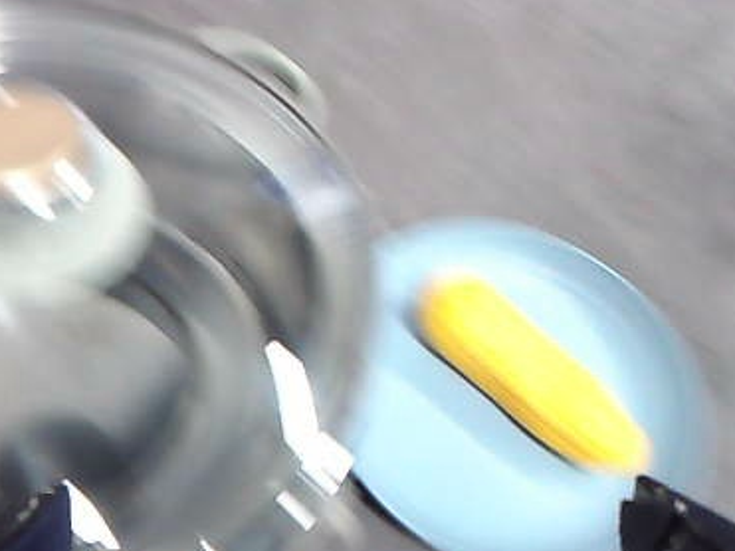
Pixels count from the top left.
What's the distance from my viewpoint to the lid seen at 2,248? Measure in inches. 10.5 in
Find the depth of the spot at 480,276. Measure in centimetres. 50.5 cm
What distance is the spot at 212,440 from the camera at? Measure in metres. 0.378 m
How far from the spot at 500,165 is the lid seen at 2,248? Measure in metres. 0.358 m
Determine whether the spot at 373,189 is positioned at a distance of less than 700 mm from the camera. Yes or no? Yes
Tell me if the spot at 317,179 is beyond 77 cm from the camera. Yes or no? No
